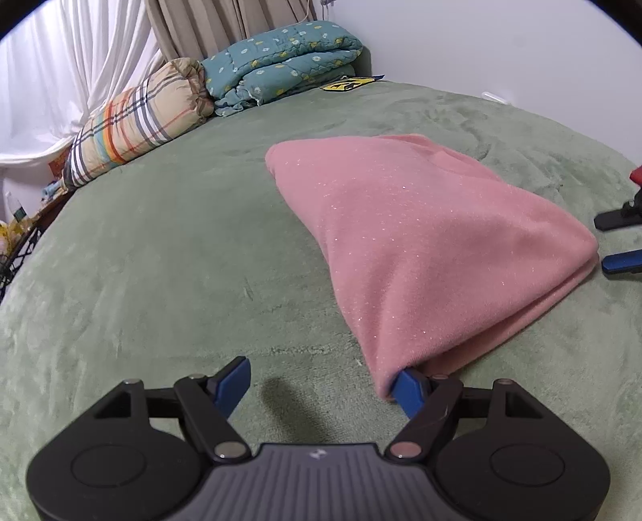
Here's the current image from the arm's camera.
Please tell me whether the green bed located at column 161, row 261 or the plaid pillow located at column 137, row 124 is farther from the camera.
Answer:
It's the plaid pillow.
Let me know the depth of the folded teal quilt located at column 281, row 60. Roughly is fine.
Answer:
959mm, roughly.
depth of the spot at pixel column 515, row 153
Roughly is fine.
Answer:
The spot at pixel column 515, row 153 sits about 309mm away.
Could you estimate how far the spot at pixel column 114, row 157 is from the camera? Roughly is fine.
Answer:
Roughly 925mm from the viewpoint.
